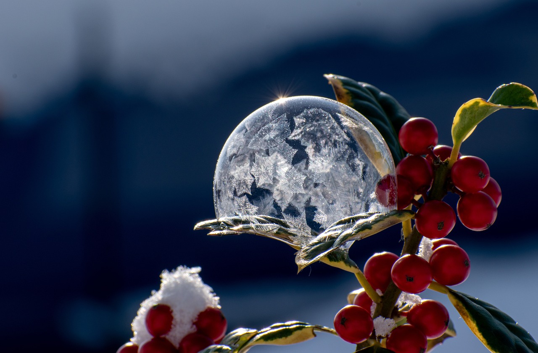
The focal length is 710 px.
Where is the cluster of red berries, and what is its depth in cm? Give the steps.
Pixel: (458, 182)
Endpoints: (399, 132), (485, 228)
Span in pixels = sqrt((485 - 399)^2 + (228 - 132)^2) = 129 px
Physical span ≈ 2.9 cm
Distance = focal length * physical span / span in pixels = 710 * 2.9 / 129 = 16.0 cm
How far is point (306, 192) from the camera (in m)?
0.139
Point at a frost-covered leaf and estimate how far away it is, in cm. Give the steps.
Pixel: (276, 233)
Endpoints: (197, 224), (357, 266)
Span in pixels = sqrt((357 - 197)^2 + (266 - 224)^2) = 165 px
Physical span ≈ 3.3 cm
Distance = focal length * physical span / span in pixels = 710 * 3.3 / 165 = 14.2 cm
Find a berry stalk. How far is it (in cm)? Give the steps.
Pixel: (413, 241)
Endpoints: (376, 317), (446, 163)
Span in pixels = sqrt((446 - 376)^2 + (317 - 163)^2) = 169 px
Physical span ≈ 4.0 cm
Distance = focal length * physical span / span in pixels = 710 * 4.0 / 169 = 16.8 cm
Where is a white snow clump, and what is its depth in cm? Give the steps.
Pixel: (179, 301)
Endpoints: (133, 342), (201, 281)
Span in pixels = sqrt((201 - 133)^2 + (342 - 281)^2) = 91 px
Physical span ≈ 2.6 cm
Distance = focal length * physical span / span in pixels = 710 * 2.6 / 91 = 20.3 cm
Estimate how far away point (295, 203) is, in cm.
13.9
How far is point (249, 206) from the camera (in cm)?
14.2
